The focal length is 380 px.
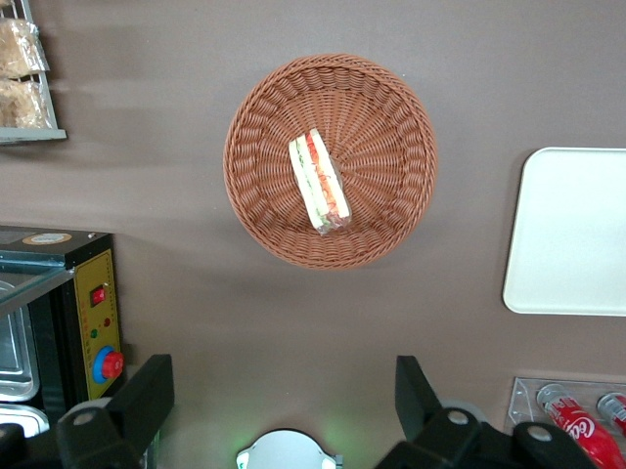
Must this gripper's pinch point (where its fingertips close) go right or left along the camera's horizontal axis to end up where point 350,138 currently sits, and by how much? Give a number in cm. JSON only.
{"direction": "right", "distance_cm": 6.3}

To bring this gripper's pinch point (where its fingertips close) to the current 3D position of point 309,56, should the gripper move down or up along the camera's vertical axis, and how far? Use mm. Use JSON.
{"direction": "up", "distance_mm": 288}

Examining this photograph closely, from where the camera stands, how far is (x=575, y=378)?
0.657 metres

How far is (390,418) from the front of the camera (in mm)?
696

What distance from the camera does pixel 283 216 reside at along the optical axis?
587 millimetres

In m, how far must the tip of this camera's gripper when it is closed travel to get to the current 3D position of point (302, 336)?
0.506

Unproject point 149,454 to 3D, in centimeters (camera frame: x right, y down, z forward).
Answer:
(-29.4, 38.0, 66.5)

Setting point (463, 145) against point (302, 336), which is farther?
point (302, 336)

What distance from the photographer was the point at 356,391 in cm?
68.2

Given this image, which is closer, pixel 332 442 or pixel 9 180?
pixel 9 180

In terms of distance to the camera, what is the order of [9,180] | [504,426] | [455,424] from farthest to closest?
[504,426] > [9,180] > [455,424]

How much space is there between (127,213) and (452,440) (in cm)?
62.2

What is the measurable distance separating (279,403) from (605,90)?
0.716 m

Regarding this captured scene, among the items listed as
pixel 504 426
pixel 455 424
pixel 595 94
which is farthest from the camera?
pixel 504 426

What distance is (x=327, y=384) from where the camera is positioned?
681 millimetres

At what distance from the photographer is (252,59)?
539mm

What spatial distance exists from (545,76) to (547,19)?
0.238 ft

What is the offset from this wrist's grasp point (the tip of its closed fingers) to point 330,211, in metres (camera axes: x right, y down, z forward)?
(0.030, -0.087, 0.307)

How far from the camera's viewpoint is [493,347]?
647 millimetres

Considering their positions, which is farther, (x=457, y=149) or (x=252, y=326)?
(x=252, y=326)

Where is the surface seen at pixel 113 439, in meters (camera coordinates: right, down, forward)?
(-0.051, 0.050, 0.094)

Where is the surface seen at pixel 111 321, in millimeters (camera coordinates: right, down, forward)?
(-338, 137, 627)

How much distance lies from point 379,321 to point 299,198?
0.250 m

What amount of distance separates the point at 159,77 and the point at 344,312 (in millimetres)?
462

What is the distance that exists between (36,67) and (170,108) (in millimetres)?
179

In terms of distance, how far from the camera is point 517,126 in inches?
21.61

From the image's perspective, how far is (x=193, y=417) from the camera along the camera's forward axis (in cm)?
71.2
